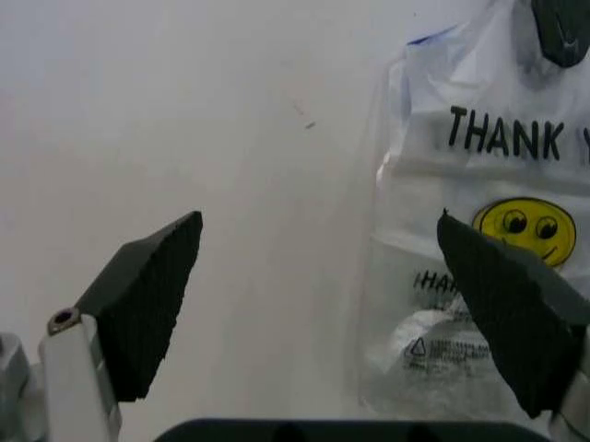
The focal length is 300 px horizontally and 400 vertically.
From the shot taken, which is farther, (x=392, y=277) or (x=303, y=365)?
(x=303, y=365)

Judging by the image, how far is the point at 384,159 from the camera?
1.054 feet

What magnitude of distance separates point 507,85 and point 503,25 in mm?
46

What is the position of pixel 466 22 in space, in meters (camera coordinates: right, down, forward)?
(0.192, -0.167, 0.329)

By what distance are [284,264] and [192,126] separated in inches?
6.53

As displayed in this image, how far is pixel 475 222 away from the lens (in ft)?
1.055

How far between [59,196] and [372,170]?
37.4 cm

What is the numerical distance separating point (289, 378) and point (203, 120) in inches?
10.86

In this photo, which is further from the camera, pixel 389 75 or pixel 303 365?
pixel 303 365

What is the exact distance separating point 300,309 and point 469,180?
0.227m

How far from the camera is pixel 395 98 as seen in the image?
31.8 cm

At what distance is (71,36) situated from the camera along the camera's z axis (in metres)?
0.319

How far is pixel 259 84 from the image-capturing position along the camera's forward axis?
0.337m

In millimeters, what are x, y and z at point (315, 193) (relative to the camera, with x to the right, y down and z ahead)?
(27, -27, 364)

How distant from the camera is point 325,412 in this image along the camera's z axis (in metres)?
0.423

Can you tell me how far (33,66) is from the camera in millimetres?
323

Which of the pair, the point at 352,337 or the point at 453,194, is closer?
the point at 453,194

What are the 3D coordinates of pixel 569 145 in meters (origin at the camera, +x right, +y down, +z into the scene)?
(0.286, -0.061, 0.308)

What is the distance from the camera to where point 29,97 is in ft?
1.080

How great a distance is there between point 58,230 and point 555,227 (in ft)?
1.861

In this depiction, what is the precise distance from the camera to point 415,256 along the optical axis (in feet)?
1.079
